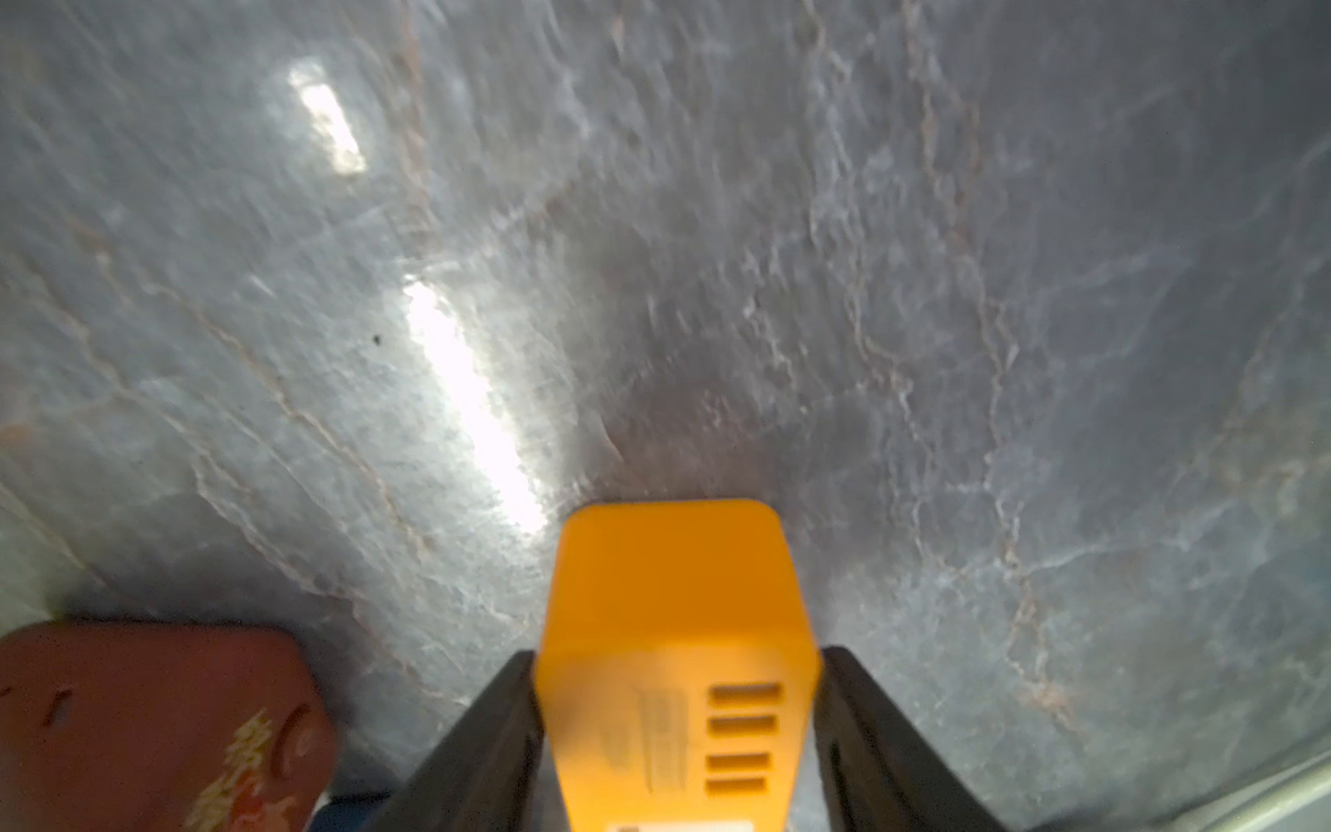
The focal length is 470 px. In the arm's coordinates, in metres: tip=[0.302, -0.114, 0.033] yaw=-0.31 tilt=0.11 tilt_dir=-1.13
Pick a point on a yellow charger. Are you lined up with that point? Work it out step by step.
Yellow charger: at (676, 660)
Where the gripper would land: (670, 674)
Offset right in the picture ≈ 0.001 m
Offset up in the picture ≈ 0.019 m
Picture right, in the arm's axes = (cos(yaw), sin(yaw)) = (cos(-0.31), sin(-0.31)) = (0.952, -0.305)
Picture up, in the arm's axes = (-sin(yaw), cos(yaw)) = (0.305, 0.952)
Move = offset right * picture right + offset up * picture up = 0.001 * (0.952, -0.305) + 0.019 * (0.305, 0.952) = (0.007, 0.018) m
Target = tip + move = (0.302, -0.114) + (0.007, 0.018) = (0.309, -0.096) m
Length of the move = sqrt(0.007^2 + 0.018^2) = 0.019 m
Lined up (within 0.02 m)? 0.019 < 0.02, so yes
